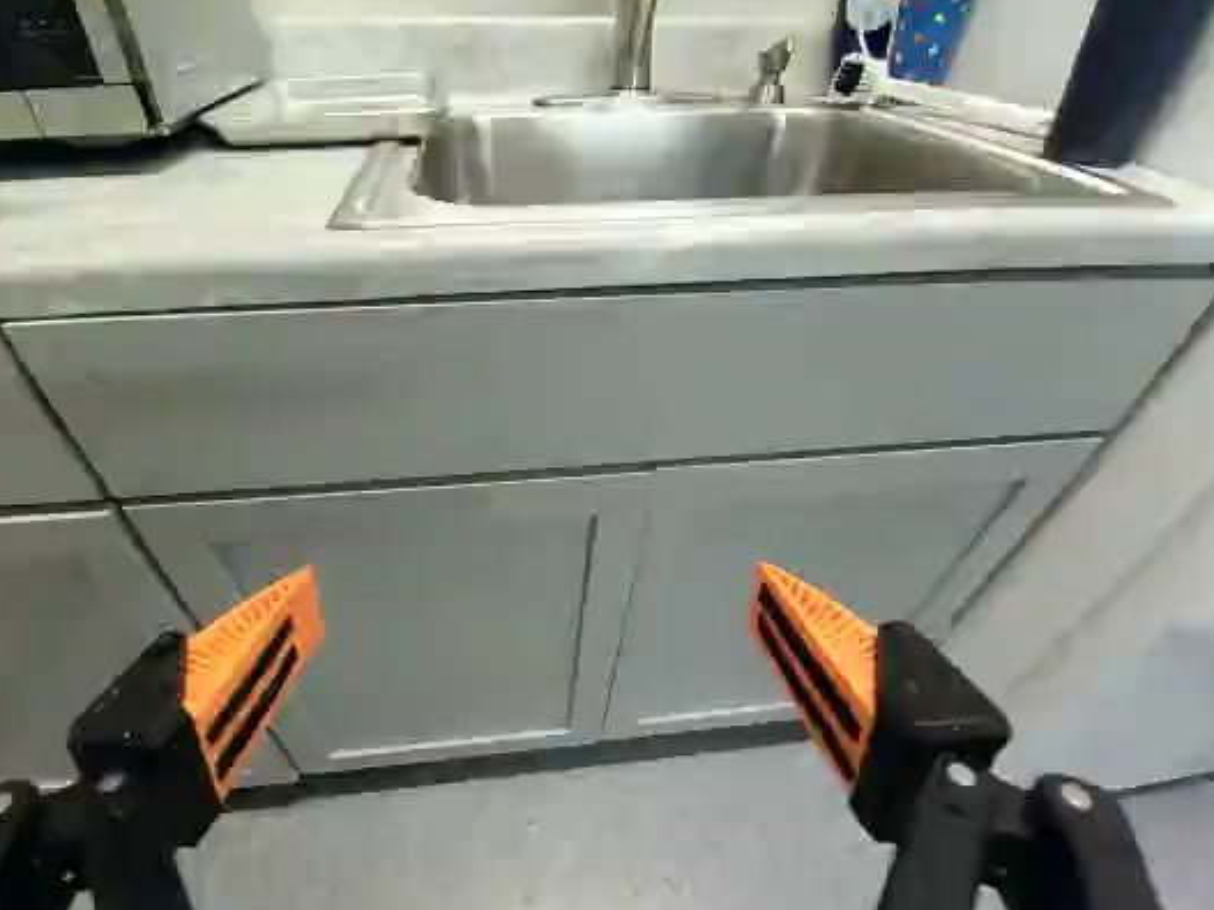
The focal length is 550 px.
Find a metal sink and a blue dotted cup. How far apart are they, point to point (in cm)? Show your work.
Metal sink: pixel (692, 160), depth ≈ 75.0 cm
Blue dotted cup: pixel (929, 24), depth ≈ 66.0 cm
Difference across the image ≈ 29.9 cm
Depth difference = 75.0 - 66.0 = 9.0 cm
Total distance = √(difference across the image² + depth difference²) = √(29.9² + 9.0²) = 31.2 cm
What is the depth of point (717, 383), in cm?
43.0
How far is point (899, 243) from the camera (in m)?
0.374
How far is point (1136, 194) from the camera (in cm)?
41.5
